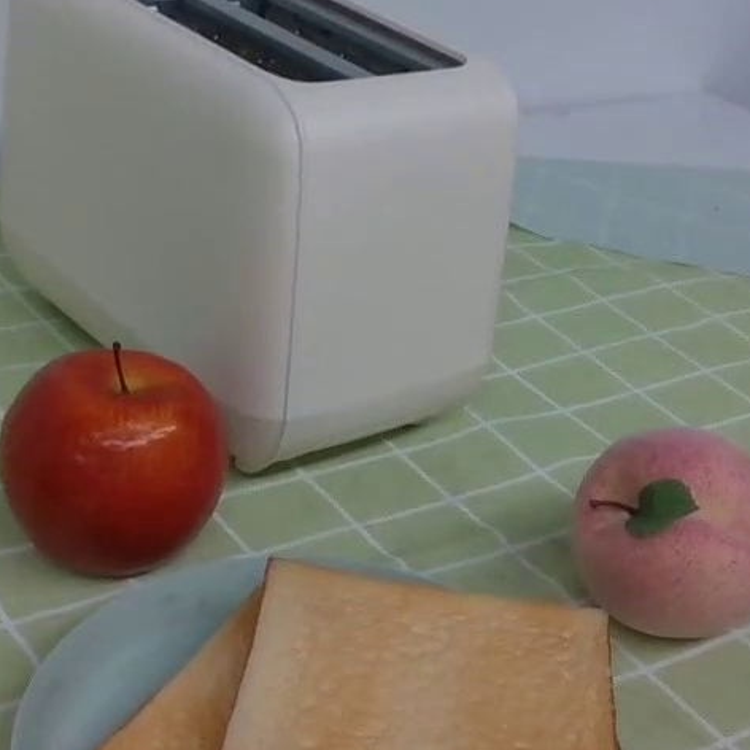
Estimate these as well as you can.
Is the part of the plate at [126, 649] lost if only the right half of the frame is kept?
Answer:
yes
To look directly at the apple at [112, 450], should a person facing the camera head-on turn left or right?
Answer:
right
Was the camera aimed too far right to have the apple centred?
Answer:
yes
